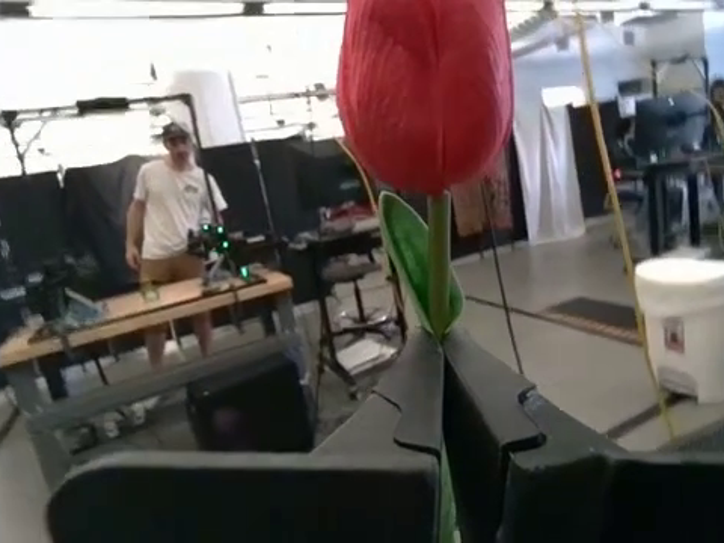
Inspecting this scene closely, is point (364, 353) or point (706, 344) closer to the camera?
point (706, 344)

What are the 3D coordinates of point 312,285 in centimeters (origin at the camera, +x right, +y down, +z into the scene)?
(-30.1, 9.0, 309.5)

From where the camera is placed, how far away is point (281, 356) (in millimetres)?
2350

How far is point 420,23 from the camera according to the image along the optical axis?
0.286ft

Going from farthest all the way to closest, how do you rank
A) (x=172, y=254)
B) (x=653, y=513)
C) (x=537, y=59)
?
(x=537, y=59) → (x=172, y=254) → (x=653, y=513)

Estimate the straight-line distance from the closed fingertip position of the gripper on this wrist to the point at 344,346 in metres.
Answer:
3.276

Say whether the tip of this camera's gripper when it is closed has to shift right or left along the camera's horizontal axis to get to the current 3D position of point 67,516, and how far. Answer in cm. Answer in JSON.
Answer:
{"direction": "left", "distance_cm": 3.9}

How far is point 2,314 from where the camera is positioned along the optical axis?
2.319 metres

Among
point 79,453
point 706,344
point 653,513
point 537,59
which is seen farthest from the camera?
point 537,59

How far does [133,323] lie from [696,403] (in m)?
2.545

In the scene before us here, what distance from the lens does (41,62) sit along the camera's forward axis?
3.249 m

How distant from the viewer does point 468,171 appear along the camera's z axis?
0.308 ft

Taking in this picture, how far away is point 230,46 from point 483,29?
3.746 m

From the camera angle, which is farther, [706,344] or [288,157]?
[288,157]

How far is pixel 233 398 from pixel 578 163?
4.960 meters

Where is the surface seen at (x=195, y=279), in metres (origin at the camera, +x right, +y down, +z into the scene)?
(-0.936, 0.047, 2.825)

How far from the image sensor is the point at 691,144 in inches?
143.03

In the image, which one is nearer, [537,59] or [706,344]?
[706,344]

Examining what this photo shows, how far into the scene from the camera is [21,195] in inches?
142.05

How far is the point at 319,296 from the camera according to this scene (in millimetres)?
3099

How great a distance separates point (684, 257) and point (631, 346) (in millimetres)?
1220

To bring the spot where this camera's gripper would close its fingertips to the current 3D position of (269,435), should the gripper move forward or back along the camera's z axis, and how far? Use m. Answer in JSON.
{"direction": "forward", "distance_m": 2.164}

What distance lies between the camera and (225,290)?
2.397 metres

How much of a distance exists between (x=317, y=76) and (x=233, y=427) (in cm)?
249.6

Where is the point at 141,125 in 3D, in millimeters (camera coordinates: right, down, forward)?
(-1335, -883, 3053)

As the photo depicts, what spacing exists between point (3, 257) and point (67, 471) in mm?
2268

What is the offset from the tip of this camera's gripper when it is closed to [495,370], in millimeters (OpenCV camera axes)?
(5, -3, -27)
